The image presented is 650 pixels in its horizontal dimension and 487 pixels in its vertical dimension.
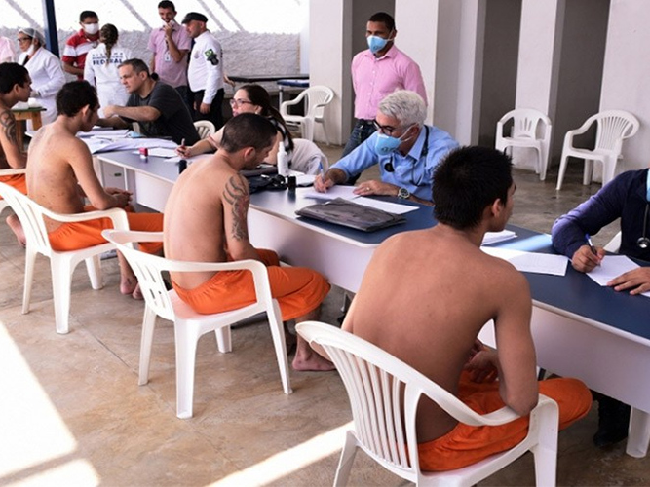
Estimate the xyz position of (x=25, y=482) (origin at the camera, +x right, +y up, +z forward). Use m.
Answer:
(-1.01, -0.81, 2.37)

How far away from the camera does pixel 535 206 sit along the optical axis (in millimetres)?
6224

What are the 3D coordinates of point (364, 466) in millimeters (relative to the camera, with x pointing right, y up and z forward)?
(139, -776, 2439)

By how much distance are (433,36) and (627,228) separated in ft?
19.1

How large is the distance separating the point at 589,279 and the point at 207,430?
4.89 feet

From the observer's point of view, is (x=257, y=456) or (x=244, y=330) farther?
(x=244, y=330)

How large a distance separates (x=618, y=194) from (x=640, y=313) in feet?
2.54

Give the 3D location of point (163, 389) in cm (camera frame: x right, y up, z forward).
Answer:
(-69, -62, 297)

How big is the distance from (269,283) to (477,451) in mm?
1256

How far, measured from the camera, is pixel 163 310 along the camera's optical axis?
2736 mm

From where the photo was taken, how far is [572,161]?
8.69 m

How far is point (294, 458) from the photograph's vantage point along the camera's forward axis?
98.5 inches

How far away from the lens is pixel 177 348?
2.72 metres

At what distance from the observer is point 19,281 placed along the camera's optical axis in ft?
14.0

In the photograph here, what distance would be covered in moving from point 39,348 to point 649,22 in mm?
5906

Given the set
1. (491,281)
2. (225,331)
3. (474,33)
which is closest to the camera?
(491,281)

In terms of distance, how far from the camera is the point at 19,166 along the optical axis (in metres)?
4.63

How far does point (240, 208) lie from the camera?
276 centimetres

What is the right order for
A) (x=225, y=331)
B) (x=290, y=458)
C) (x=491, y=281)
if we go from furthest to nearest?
(x=225, y=331) → (x=290, y=458) → (x=491, y=281)

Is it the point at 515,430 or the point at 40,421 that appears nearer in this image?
the point at 515,430

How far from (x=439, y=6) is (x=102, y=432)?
259 inches

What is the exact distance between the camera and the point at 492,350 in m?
2.01

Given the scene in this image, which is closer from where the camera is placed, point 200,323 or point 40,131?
point 200,323
